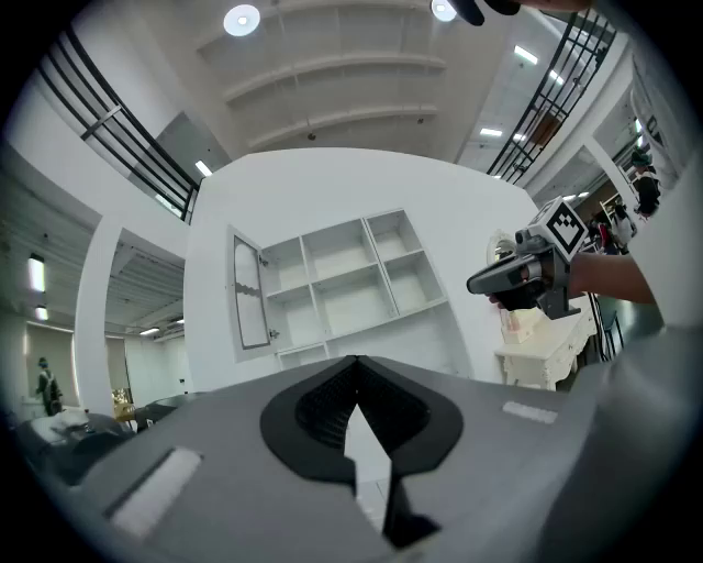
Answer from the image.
Operator: Which one is deeper in the image, the cabinet door @ (249, 291) or the spot at (480, 178)?
Robot: The spot at (480, 178)
Operator: how far behind the spot at (441, 334), depth-wise, is the spot at (289, 211)? Roughly is fine.
Robot: 0.3 metres
Operator: Tell me the distance from the viewpoint to the spot at (301, 154). Roughly is fine.
Robot: 1.5 metres
Operator: What's the depth to the spot at (439, 250)? Roughly is fine.
Robot: 1.2 metres
Operator: Could you estimate how far the spot at (258, 176) is from the camera? Roughly is fine.
Robot: 1.4 metres
Operator: Let me know the depth of the spot at (461, 254). Roughly is fine.
Robot: 1.2 metres
